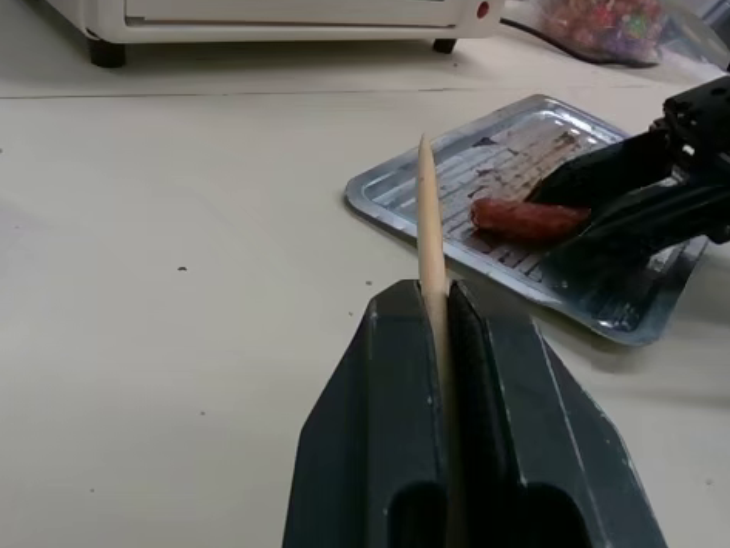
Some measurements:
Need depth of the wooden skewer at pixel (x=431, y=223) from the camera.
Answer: From the viewpoint of this photo, the wooden skewer at pixel (x=431, y=223) is 0.117m away.
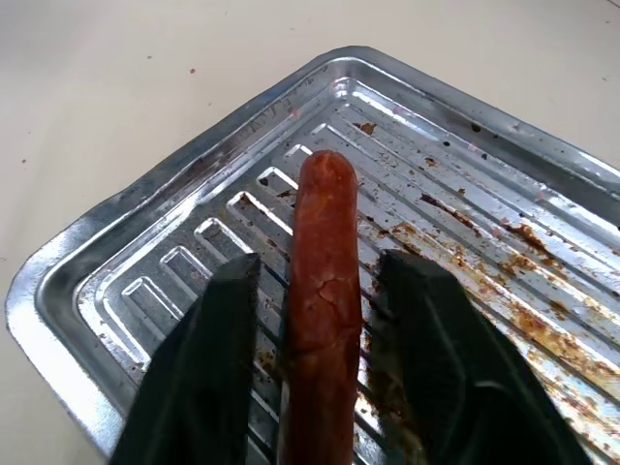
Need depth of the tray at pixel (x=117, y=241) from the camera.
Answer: From the viewpoint of this photo, the tray at pixel (x=117, y=241) is 0.110m away.
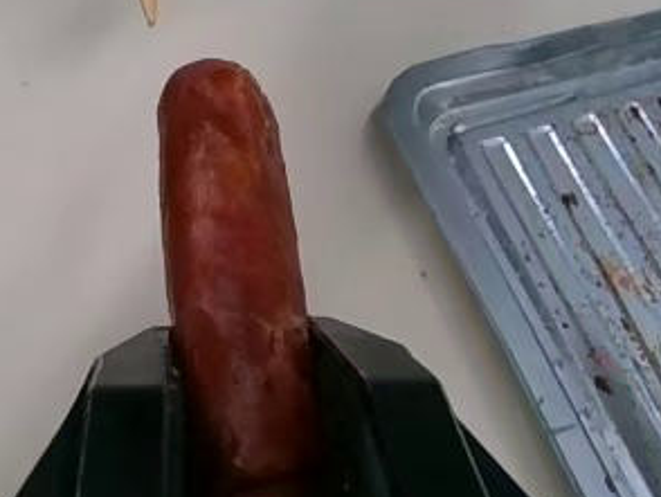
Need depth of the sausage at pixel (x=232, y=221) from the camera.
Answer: From the viewpoint of this photo, the sausage at pixel (x=232, y=221) is 0.095m away.
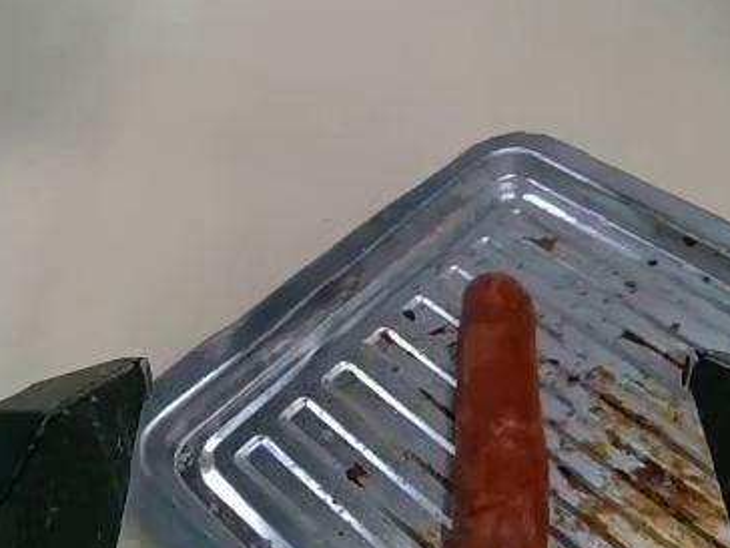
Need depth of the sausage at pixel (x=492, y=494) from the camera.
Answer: From the viewpoint of this photo, the sausage at pixel (x=492, y=494) is 0.144m away.
